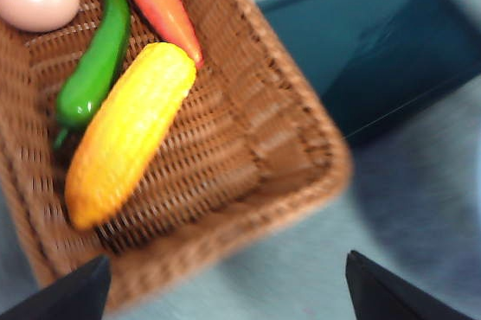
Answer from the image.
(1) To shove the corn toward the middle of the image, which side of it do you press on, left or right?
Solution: Left.
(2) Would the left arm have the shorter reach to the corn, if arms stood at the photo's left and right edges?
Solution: Yes.
